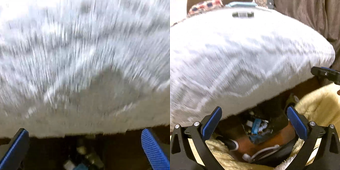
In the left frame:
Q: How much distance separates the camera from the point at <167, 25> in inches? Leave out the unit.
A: 3.9
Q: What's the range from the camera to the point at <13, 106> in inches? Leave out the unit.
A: 5.9
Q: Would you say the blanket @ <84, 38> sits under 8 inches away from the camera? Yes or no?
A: Yes.
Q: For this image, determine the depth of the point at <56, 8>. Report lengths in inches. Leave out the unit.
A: 4.5
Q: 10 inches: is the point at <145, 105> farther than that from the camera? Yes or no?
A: No.
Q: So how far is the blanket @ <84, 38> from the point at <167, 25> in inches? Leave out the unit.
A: 2.6
